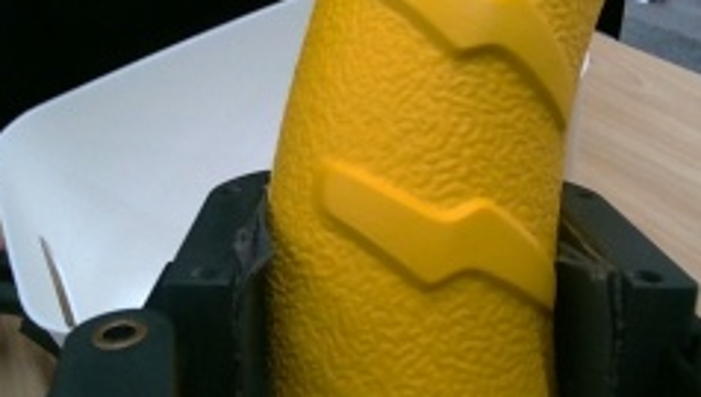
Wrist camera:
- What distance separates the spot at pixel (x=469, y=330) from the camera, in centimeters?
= 7.2
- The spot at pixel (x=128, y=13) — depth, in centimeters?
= 126.5
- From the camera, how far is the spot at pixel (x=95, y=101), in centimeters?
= 35.9
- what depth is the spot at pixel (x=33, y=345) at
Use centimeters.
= 41.6
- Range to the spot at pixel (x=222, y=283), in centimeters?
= 6.9
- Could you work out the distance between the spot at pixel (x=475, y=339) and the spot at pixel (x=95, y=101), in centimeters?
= 33.5
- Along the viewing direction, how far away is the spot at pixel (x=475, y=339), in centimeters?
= 7.2
